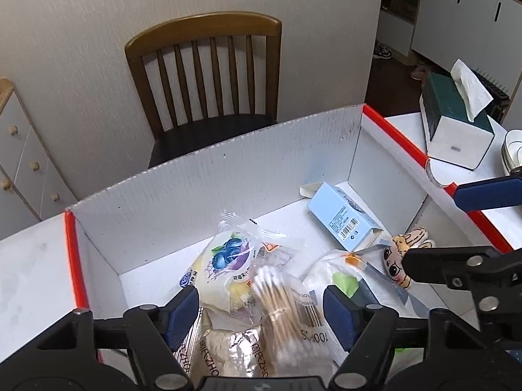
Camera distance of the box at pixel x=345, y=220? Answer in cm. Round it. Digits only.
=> 27
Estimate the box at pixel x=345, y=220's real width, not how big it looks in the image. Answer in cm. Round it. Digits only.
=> 4
